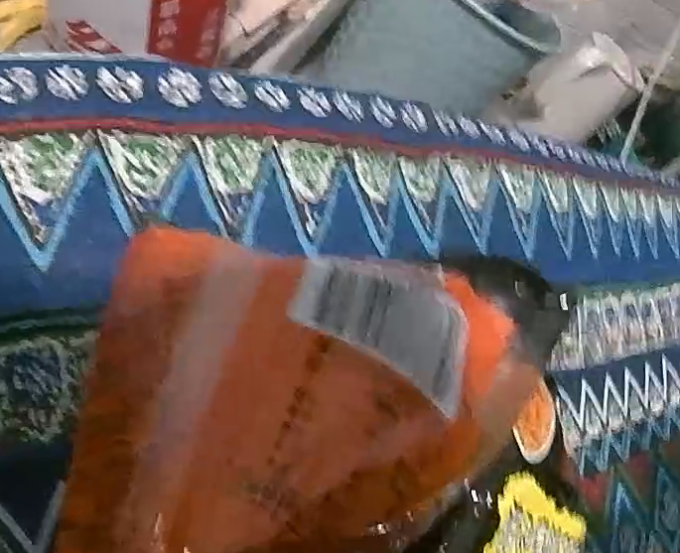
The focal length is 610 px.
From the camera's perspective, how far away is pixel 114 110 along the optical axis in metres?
0.15

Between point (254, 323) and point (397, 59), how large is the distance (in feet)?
2.16

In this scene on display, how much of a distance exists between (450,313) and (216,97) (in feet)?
0.32

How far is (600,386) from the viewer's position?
23.4 cm

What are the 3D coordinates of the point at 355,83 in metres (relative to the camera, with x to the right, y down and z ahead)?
(0.028, -0.243, 0.744)

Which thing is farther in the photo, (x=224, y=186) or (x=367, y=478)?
(x=224, y=186)

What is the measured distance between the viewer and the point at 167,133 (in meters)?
0.16

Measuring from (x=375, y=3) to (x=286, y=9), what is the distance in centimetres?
10.2

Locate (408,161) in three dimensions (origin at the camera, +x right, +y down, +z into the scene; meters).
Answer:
(0.024, -0.039, 0.201)

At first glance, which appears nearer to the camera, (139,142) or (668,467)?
(139,142)

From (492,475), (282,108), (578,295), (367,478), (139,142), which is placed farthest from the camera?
(578,295)

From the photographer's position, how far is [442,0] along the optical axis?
0.60m

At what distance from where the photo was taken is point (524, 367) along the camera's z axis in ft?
0.38

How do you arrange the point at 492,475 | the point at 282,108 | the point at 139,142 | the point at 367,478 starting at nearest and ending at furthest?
1. the point at 367,478
2. the point at 492,475
3. the point at 139,142
4. the point at 282,108

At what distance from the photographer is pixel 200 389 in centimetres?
8.6

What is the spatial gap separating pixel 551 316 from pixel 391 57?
2.056 ft

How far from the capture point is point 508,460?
0.428ft

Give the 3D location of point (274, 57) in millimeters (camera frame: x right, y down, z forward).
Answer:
(-66, -266, 700)

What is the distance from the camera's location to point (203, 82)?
0.541 ft

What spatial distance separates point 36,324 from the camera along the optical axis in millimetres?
127

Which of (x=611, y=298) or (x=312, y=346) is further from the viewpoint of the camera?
(x=611, y=298)

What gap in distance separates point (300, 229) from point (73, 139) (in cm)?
6.6

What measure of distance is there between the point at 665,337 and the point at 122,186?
0.844 feet
